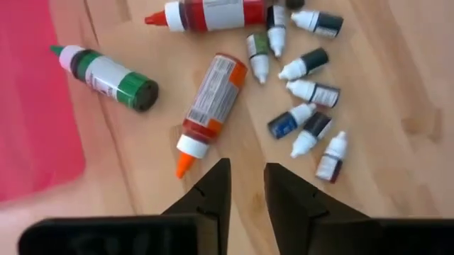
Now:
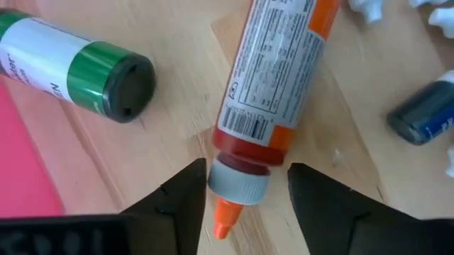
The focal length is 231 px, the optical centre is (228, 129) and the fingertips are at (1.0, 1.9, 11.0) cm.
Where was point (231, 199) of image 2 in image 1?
[187, 152]
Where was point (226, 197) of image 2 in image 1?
[185, 151]
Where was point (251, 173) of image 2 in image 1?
[198, 140]
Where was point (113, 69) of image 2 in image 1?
[141, 85]
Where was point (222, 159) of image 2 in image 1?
[186, 133]
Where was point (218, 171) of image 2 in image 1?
[183, 138]
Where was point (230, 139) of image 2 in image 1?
[190, 122]
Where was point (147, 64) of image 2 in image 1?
[157, 86]
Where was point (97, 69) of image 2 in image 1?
[133, 84]
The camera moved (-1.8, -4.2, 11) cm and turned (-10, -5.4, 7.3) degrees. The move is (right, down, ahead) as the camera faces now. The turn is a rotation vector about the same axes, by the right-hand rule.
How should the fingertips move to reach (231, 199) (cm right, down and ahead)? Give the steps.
Same point in image 1: (187, 152)
Lens distortion: small
With the camera's turn undone = (187, 152) rotated by (10, 5.4, -7.3) degrees = (210, 115)
Disparity in y = 115 - 199 = -84 px
Pixels from centre = 115 - 129 = -14 px
Depth = (focal length × move down - pixels from centre × move ahead) / disparity = (231 × (-4.2) - (-14) × 11) / (-84) = (-970.2 - (-154)) / (-84) = -816.2 / (-84) = 9.7 cm
Right of the camera = (x - centre x) × depth / focal length = (231 - 228) × 9.7 / 231 = 0.1 cm
Down from the camera = (y - centre y) × depth / focal length = (199 - 129) × 9.7 / 231 = 2.9 cm
Offset = (right, down, depth) - fingertips = (0.1, 2.9, 9.7) - (1.0, 1.9, 11.0) = (-0.9, 1.0, -1.3) cm
Between the fingers? yes
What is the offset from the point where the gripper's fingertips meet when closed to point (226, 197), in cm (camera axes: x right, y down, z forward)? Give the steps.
Same point in image 1: (185, 151)
Lens distortion: small
With the camera's turn undone = (185, 151) rotated by (10, 5.4, -7.3) degrees = (208, 114)
Disparity in y = 114 - 197 = -83 px
Pixels from centre = 114 - 129 = -15 px
Depth = (focal length × move down - pixels from centre × move ahead) / disparity = (231 × (-4.2) - (-15) × 11) / (-83) = (-970.2 - (-165)) / (-83) = -805.2 / (-83) = 9.7 cm
Right of the camera = (x - centre x) × depth / focal length = (226 - 228) × 9.7 / 231 = -0.1 cm
Down from the camera = (y - centre y) × depth / focal length = (197 - 129) × 9.7 / 231 = 2.9 cm
Offset = (right, down, depth) - fingertips = (-0.1, 2.9, 9.7) - (1.0, 1.9, 11.0) = (-1.1, 1.0, -1.3) cm
Between the fingers? yes
